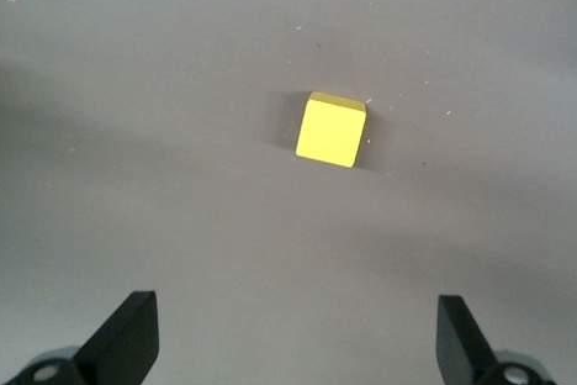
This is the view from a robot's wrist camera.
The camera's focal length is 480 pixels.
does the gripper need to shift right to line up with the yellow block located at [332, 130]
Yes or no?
Yes.
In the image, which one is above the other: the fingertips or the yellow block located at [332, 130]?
The yellow block located at [332, 130].
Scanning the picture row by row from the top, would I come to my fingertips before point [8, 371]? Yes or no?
Yes.
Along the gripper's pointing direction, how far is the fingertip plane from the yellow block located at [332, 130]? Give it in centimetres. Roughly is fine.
About 24 centimetres.
